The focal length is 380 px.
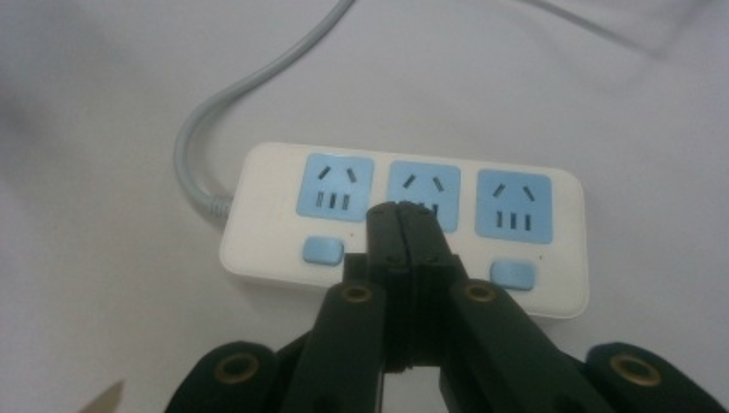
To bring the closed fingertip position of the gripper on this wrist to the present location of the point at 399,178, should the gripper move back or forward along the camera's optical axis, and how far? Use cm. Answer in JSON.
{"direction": "forward", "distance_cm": 6.9}

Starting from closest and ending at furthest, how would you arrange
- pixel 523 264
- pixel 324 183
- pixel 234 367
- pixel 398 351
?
pixel 234 367
pixel 398 351
pixel 523 264
pixel 324 183

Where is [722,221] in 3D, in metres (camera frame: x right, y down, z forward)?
(0.187, 0.008, 0.194)

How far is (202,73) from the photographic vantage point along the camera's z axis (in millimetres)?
251

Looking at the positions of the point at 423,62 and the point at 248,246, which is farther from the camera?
the point at 423,62

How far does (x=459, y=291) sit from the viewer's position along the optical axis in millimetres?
72

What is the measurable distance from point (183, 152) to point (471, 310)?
19.6 centimetres

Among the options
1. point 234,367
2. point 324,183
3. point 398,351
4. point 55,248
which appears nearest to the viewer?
point 234,367

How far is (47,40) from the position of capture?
0.273 meters

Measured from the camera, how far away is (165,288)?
20.1cm

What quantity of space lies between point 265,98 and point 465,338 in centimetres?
21.3

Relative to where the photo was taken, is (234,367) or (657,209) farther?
(657,209)

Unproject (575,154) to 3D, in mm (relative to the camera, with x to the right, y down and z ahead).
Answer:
(121, -30, 212)

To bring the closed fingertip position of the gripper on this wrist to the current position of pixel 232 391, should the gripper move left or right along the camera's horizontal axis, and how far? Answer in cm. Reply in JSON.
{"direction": "left", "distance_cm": 2.7}

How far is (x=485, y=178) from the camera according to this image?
0.178 m

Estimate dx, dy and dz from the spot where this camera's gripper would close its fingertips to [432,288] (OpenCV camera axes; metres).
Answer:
(0.006, 0.011, -0.033)

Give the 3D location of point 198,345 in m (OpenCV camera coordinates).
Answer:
(-0.084, 0.070, 0.189)

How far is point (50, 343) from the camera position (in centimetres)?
19.5

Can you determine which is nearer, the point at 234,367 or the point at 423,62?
the point at 234,367

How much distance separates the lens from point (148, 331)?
0.633ft

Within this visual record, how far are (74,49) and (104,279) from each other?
0.180 meters

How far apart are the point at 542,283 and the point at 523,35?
17.0cm

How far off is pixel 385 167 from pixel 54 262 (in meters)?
0.196

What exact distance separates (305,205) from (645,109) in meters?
0.207

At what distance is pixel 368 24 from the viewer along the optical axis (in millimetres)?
255

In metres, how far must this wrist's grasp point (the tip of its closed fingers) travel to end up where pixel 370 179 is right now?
0.072

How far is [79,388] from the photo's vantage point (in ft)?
0.610
